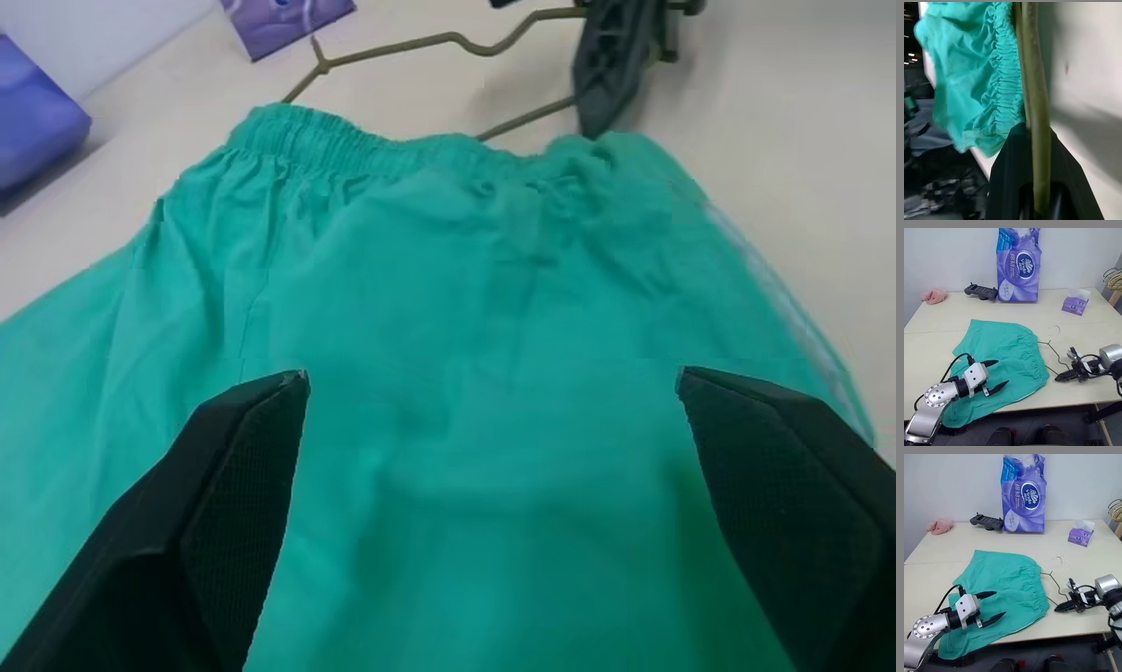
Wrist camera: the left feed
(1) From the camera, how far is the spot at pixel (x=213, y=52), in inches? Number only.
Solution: 22.5
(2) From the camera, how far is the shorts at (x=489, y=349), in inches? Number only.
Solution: 6.6
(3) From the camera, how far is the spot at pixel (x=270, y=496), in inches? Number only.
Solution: 3.2
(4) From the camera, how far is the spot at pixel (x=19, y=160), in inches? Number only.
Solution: 17.5
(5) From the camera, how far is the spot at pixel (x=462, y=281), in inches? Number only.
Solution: 7.1
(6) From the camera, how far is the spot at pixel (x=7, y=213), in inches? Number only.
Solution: 17.5
